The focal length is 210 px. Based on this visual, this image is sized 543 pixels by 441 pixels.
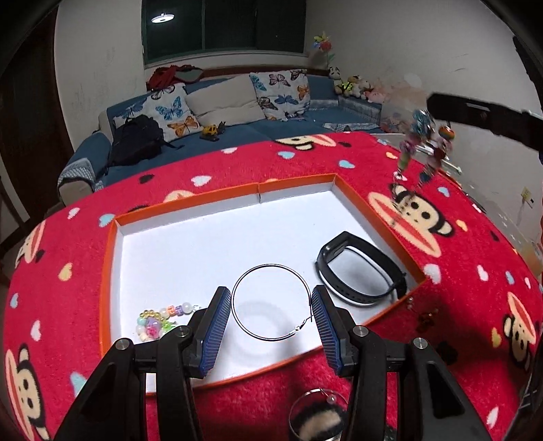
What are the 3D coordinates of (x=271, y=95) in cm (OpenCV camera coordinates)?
(-0.4, -106.7, 157.9)

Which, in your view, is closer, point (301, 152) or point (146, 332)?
point (146, 332)

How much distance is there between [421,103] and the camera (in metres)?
1.36

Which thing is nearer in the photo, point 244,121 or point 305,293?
point 305,293

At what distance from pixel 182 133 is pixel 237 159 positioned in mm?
1199

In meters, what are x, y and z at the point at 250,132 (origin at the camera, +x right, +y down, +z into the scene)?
(-0.140, -0.606, 1.359)

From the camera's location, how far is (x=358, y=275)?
7.95 inches

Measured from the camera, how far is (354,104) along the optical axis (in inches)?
72.32

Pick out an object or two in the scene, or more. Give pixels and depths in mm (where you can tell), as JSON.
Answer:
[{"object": "pastel bead bracelet", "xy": [158, 318]}, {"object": "orange tray", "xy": [292, 181], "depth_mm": 272}, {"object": "large silver hoop earring", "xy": [272, 267]}, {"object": "black wristband", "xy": [374, 251], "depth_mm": 207}, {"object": "red monkey-print cloth", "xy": [237, 159], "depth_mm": 369}, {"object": "charm chain", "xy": [422, 141]}]

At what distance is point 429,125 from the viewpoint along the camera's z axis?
0.10 metres

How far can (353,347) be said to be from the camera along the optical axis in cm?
6.7

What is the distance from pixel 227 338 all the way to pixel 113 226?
0.18 metres

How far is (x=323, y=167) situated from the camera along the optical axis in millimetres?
350

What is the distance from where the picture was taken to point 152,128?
1.10 meters

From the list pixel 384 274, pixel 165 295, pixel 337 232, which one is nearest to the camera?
pixel 165 295

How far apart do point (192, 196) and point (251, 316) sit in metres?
0.15

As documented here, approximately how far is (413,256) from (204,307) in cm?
24.9

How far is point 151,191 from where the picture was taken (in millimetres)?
302
